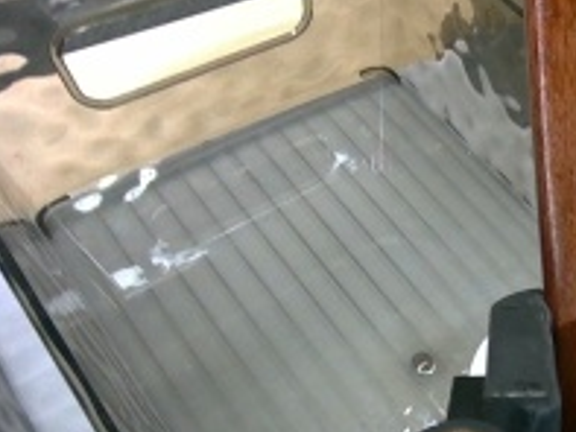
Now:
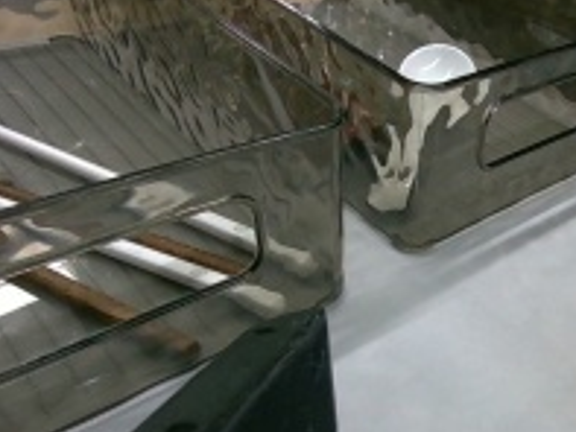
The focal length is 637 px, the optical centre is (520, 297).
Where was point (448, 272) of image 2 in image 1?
out of view
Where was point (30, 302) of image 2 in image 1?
out of view
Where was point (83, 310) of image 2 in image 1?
out of view
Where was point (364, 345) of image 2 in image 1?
out of view
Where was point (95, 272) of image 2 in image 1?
out of view
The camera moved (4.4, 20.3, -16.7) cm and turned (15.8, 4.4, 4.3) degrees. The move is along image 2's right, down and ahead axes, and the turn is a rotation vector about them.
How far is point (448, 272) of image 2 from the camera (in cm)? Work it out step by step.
In image 1: out of view, so can't triangulate
Depth ≈ 26.5 cm
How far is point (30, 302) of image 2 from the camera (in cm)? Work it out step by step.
In image 1: out of view, so can't triangulate
Depth ≈ 21.4 cm
